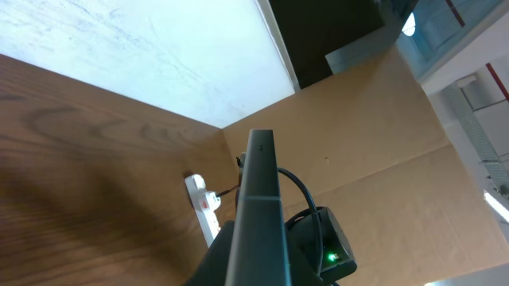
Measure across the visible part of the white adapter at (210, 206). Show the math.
Real span ~ 6.5 cm
Endpoints: (195, 212), (219, 204)
Apparent span = sqrt((219 - 195)**2 + (212 - 204)**2) = 25 px
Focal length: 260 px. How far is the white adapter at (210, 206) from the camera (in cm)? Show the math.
Distance from the camera = focal length * real span / apparent span = 260 * 6.5 / 25 = 67.6 cm
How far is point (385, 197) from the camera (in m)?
0.908
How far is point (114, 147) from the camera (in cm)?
49.7
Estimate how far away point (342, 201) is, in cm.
95.1
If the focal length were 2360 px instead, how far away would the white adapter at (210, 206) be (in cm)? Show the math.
Distance from the camera = focal length * real span / apparent span = 2360 * 6.5 / 25 = 613.6 cm
